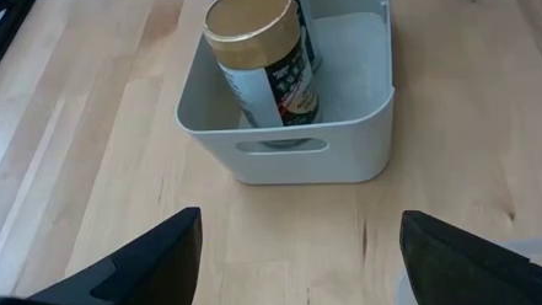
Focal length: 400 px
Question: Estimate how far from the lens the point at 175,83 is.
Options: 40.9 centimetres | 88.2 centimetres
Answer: 40.9 centimetres

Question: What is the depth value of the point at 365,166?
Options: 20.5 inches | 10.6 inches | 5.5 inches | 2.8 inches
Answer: 10.6 inches

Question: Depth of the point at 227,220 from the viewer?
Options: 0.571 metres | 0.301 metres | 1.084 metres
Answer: 0.301 metres

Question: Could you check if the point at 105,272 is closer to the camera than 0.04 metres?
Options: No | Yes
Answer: No

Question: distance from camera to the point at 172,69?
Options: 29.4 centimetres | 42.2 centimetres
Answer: 42.2 centimetres

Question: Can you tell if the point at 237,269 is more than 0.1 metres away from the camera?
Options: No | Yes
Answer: Yes

